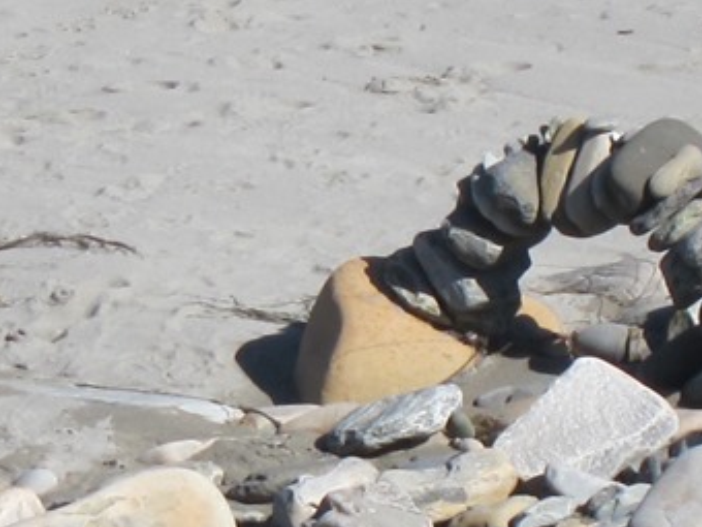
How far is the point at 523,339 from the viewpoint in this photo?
445 inches

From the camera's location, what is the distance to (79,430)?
10343 mm

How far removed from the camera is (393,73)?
1468cm

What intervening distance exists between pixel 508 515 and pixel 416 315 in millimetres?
2130

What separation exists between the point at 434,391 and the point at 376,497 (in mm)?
1300

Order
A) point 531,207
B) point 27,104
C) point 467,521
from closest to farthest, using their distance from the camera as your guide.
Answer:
1. point 467,521
2. point 531,207
3. point 27,104

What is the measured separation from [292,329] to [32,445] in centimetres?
148

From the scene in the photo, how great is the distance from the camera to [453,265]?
434 inches

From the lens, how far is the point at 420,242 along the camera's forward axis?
11.2 meters

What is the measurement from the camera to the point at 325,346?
11.0 metres

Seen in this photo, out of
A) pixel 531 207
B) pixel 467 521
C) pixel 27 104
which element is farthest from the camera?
pixel 27 104

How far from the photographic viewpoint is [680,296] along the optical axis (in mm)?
10921

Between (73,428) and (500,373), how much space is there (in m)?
1.29

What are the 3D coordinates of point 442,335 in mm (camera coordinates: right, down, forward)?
(232, 183, 11157)

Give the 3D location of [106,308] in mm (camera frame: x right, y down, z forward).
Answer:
(-643, 119, 11578)

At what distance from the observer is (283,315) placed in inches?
458

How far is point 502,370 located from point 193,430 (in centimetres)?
107

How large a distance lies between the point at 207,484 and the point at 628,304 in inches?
126

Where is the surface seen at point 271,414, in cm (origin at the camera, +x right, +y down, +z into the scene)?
(-19, 36, 1065)

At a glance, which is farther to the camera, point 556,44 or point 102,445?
point 556,44

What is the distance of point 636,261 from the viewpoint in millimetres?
12070

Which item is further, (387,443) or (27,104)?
(27,104)
